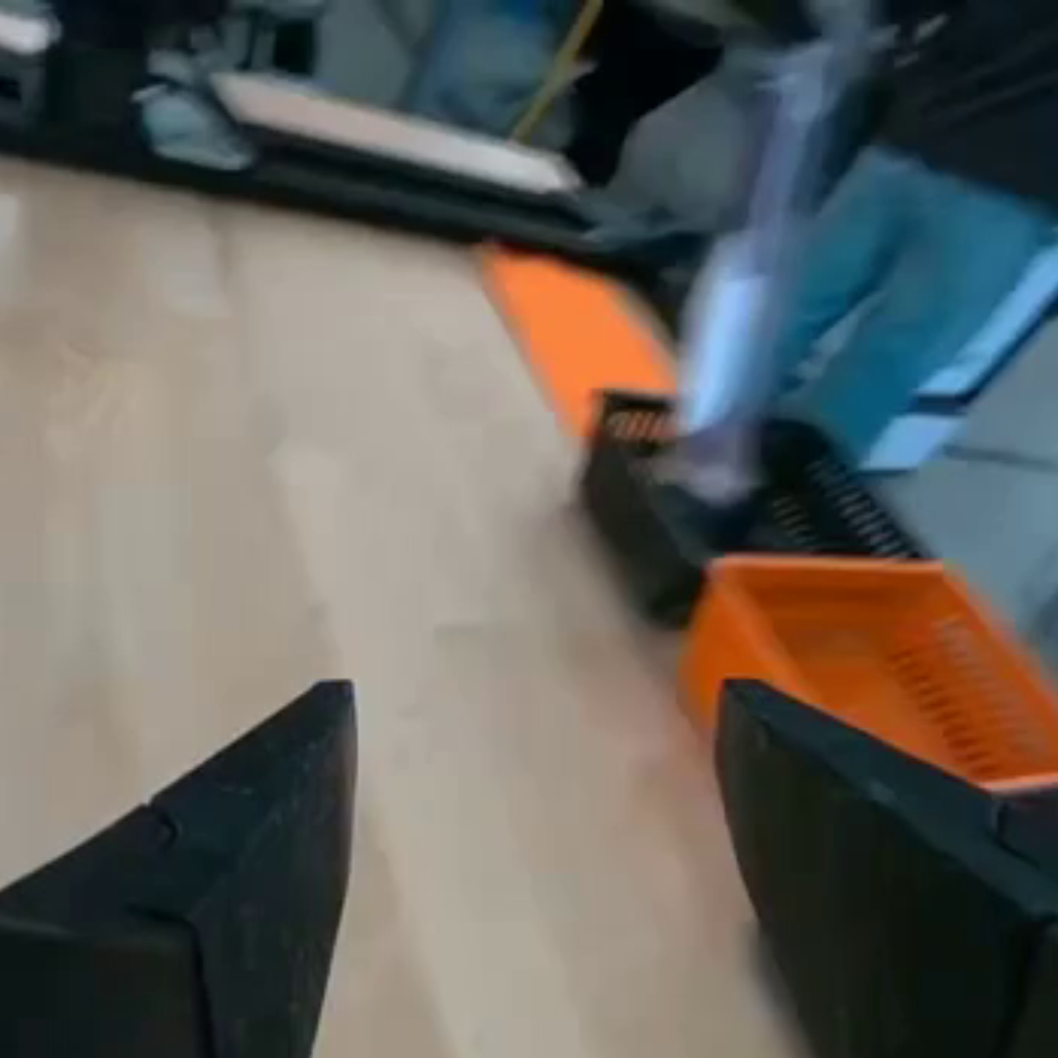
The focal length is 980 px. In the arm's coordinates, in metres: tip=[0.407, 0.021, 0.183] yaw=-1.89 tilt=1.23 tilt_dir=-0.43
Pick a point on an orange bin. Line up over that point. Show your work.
Orange bin: pixel (868, 635)
Spot straight below the gripper: below the image
Gap right in the image ≈ 0.264 m
Gap up in the image ≈ 0.257 m
Image right, in the arm's axes = (cos(yaw), sin(yaw)) = (cos(-1.89), sin(-1.89)) = (-0.314, -0.949)
Image up, in the arm's axes = (-sin(yaw), cos(yaw)) = (0.949, -0.314)
Move = gap right × image right + gap up × image up = 0.264 × (-0.314, -0.949) + 0.257 × (0.949, -0.314) = (0.161, -0.331) m
Goal = tip + move = (0.407, 0.021) + (0.161, -0.331) = (0.568, -0.310) m
Length of the move = √(0.161² + (-0.331)²) = 0.368 m
Lined up before the move (within 0.02 m)? 0.368 ≥ 0.02, so no
